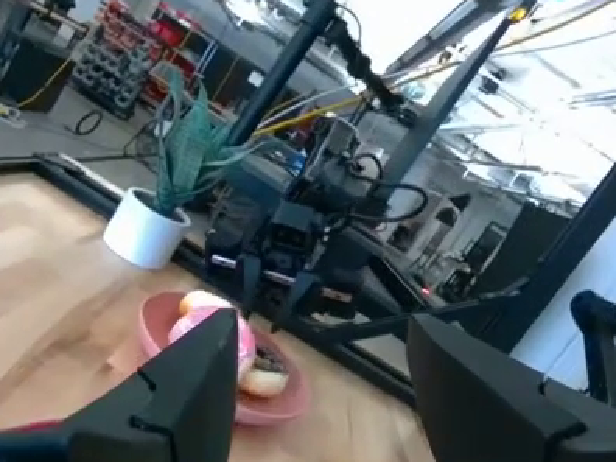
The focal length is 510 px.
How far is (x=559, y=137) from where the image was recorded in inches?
158.75

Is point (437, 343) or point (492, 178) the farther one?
point (492, 178)

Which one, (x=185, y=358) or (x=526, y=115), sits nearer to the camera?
(x=185, y=358)

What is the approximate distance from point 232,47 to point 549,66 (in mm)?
2465

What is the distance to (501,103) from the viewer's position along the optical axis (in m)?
4.137

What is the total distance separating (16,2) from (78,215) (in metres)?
3.544

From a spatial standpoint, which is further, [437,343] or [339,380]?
[339,380]

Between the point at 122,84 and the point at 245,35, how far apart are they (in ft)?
3.559

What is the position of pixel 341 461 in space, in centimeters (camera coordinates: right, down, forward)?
(2.9, 20.1, 43.3)

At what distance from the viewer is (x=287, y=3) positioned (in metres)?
4.075

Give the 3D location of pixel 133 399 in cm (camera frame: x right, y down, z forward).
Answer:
(-2.3, 2.2, 6.4)

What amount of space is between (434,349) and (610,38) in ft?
14.311

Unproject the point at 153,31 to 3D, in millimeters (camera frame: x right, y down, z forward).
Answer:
(-1255, -1608, 4063)

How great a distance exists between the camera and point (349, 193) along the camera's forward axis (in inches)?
22.91

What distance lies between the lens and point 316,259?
566 millimetres

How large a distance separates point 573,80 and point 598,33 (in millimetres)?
351

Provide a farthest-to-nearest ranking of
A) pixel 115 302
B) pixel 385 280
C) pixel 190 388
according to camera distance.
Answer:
pixel 385 280, pixel 115 302, pixel 190 388

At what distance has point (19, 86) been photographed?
329.4 centimetres

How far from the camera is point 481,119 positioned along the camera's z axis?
13.780 feet

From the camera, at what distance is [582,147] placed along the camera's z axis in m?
3.997

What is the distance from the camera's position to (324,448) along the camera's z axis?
436 mm

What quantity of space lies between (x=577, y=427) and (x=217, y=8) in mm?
4456

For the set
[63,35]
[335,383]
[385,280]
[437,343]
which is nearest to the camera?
[437,343]
